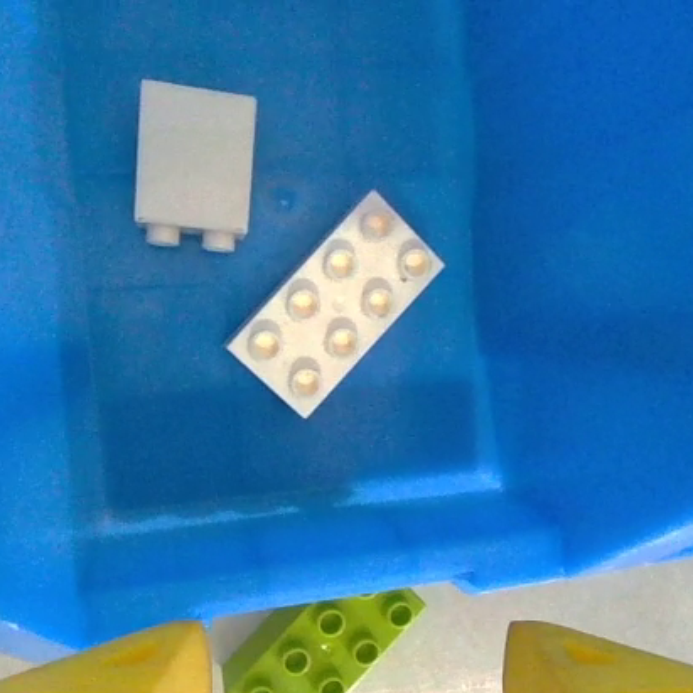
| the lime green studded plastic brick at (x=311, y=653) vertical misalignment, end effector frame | down: 8.9 centimeters |
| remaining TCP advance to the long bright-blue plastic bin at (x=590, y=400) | 8.4 centimeters |
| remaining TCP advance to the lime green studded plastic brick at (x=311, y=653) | 8.6 centimeters |
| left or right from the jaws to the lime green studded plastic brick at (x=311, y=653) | left |
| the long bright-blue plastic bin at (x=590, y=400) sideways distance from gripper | right: 6.1 centimeters |
